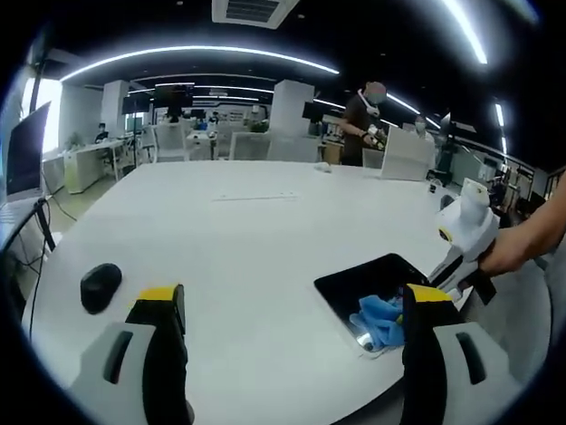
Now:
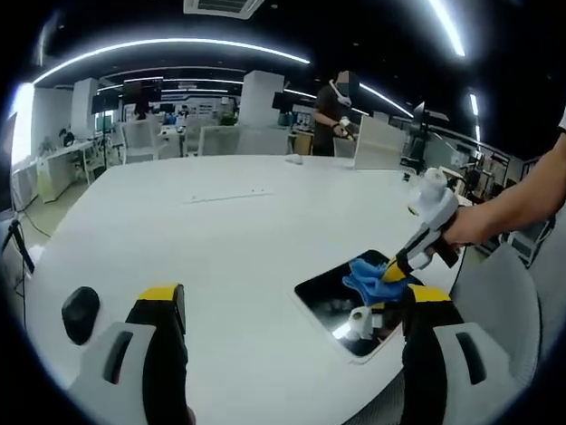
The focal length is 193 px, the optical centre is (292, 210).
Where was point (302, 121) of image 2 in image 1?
[332, 132]
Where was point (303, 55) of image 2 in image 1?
[332, 65]
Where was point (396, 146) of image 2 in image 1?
[423, 157]
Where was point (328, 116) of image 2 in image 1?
[357, 126]
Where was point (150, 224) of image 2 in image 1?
[180, 216]
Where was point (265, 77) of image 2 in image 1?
[296, 87]
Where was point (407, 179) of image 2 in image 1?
[432, 191]
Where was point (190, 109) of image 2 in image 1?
[221, 115]
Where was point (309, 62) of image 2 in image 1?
[338, 72]
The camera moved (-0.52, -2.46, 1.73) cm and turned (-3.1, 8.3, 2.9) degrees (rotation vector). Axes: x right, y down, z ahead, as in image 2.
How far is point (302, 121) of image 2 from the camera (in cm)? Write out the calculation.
In image 1: (332, 132)
Lens distortion: too large to triangulate
Estimated depth ~ 479.8 cm
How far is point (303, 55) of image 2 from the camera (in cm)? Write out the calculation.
In image 1: (332, 65)
Lens distortion: too large to triangulate
Estimated depth ~ 358.7 cm
